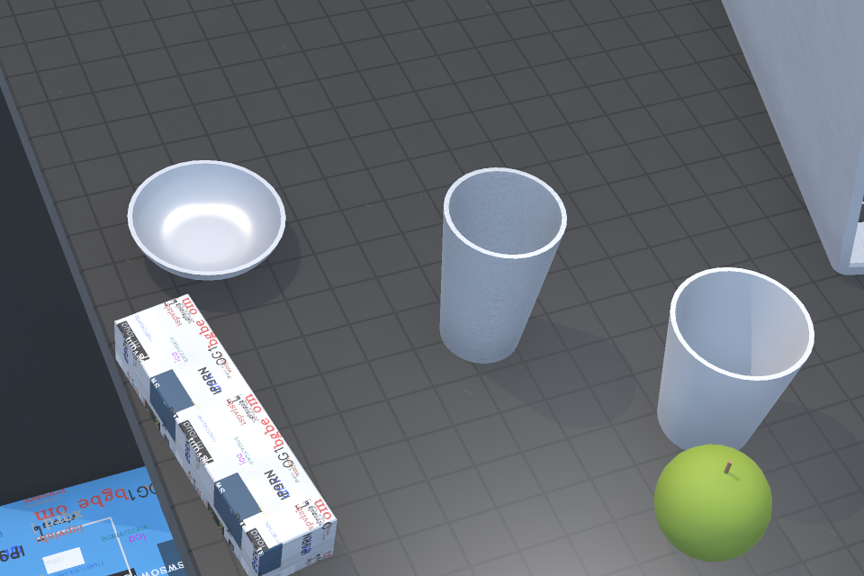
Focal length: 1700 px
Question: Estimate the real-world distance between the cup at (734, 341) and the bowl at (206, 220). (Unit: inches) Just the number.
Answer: 13.8

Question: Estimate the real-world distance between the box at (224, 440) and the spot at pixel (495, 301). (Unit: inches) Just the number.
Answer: 7.1

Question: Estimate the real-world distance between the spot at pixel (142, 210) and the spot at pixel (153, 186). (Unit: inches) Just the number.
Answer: 0.7

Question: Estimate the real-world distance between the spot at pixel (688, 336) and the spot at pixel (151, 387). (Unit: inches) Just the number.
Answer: 12.8

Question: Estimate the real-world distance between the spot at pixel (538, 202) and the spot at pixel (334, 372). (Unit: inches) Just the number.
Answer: 6.4

